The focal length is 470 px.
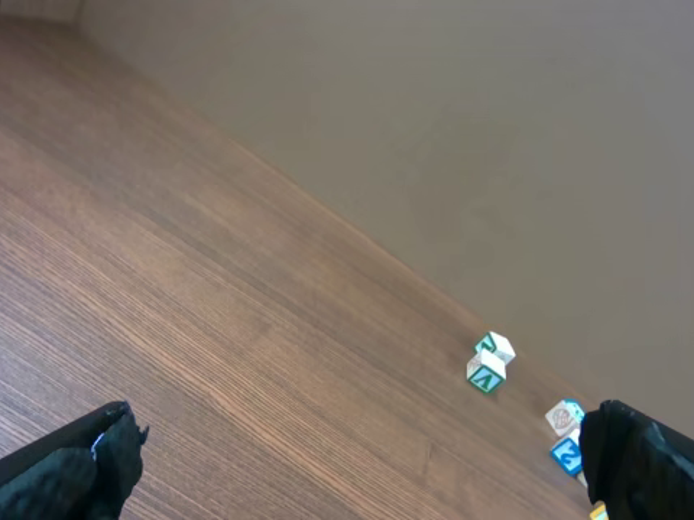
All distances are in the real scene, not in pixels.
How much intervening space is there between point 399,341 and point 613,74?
0.37m

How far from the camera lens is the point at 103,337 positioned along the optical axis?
0.29 m

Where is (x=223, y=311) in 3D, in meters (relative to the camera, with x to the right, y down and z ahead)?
(-0.096, 0.040, 0.370)

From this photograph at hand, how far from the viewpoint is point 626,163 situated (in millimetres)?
524

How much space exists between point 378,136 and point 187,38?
28.0cm

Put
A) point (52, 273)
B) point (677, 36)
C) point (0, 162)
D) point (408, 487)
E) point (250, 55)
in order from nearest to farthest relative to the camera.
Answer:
point (52, 273) < point (408, 487) < point (0, 162) < point (677, 36) < point (250, 55)

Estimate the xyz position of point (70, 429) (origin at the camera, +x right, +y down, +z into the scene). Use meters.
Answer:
(-0.047, 0.029, 0.081)

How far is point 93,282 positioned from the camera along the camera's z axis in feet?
1.06

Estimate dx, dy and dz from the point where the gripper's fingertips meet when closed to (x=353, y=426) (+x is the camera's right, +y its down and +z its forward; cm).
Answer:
(0.2, 9.1, 25.6)

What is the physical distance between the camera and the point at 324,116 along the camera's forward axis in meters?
0.60

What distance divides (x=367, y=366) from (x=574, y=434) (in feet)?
0.78

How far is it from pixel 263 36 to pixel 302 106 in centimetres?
9.5

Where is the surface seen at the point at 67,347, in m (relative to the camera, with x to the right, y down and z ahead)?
(-0.160, 0.050, 0.275)

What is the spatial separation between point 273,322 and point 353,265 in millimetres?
180

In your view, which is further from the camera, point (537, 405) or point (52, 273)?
point (537, 405)

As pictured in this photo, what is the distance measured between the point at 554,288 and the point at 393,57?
0.35m

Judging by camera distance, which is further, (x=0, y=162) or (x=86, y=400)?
(x=0, y=162)

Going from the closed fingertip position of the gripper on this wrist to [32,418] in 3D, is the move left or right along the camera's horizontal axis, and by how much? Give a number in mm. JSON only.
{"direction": "left", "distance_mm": 158}

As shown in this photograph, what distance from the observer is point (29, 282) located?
296 millimetres

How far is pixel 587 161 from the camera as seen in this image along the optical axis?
53.4cm

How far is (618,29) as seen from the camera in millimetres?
480

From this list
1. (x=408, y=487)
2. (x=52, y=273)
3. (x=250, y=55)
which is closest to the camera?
(x=52, y=273)

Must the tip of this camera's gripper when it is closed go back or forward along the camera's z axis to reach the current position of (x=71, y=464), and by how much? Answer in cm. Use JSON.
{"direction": "back", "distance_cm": 1.8}

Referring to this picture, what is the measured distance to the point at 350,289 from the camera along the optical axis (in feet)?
1.66

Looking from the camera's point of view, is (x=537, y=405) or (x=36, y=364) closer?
(x=36, y=364)

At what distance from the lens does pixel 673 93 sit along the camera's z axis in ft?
1.59

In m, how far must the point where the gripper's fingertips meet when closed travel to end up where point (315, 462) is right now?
0.23
